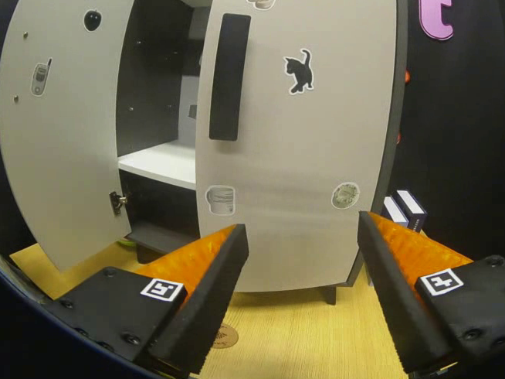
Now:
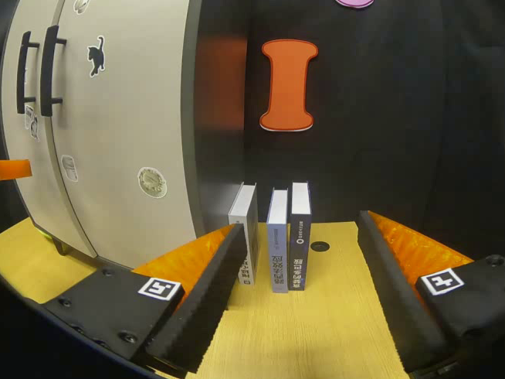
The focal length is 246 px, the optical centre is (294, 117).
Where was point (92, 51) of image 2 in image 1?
[292, 63]
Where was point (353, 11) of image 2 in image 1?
[437, 42]
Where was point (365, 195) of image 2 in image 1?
[434, 204]
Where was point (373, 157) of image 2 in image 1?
[445, 171]
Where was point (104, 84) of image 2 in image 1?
[308, 102]
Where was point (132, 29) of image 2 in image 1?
[343, 56]
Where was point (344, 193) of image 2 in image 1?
hidden
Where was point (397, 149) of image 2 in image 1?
[464, 165]
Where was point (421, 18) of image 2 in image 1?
[489, 52]
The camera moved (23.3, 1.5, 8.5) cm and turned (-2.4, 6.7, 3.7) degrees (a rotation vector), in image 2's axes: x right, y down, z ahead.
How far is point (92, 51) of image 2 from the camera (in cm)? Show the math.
Match in image 1: (292, 63)
Lens distortion: too large to triangulate
Depth ≈ 24.7 cm
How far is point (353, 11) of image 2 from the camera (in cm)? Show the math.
Match in image 1: (437, 42)
Lens distortion: too large to triangulate
Depth ≈ 72.2 cm
